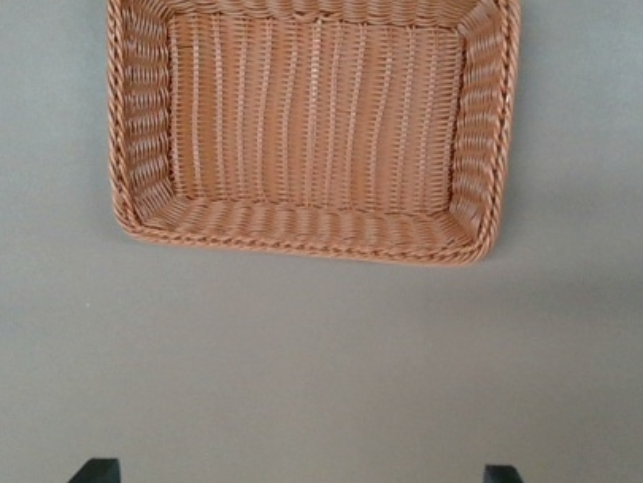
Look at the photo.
Let me know the depth of pixel (102, 207). Answer in cm.
About 62.8 centimetres.
what is distance of pixel (42, 448) to the camera
Answer in cm.
Roughly 68.3 centimetres.
In this picture, how far from the camera is pixel (334, 186) (cm)?
Looks like 60.5 centimetres.
Is the gap between the camera and pixel (607, 227) smaller than 100 centimetres?
yes
Is pixel (462, 310) less than 40 centimetres away from where the picture was taken?
no
Any idea how far pixel (102, 207) is from pixel (462, 310) (cm)?
Around 38.0 centimetres.
What's the range from the camera to pixel (321, 378) (cm)?
It's about 64.6 centimetres away.
I'd like the distance from the camera to pixel (157, 173). Answer in cm.
Pixel (157, 173) sits about 59.6 centimetres away.
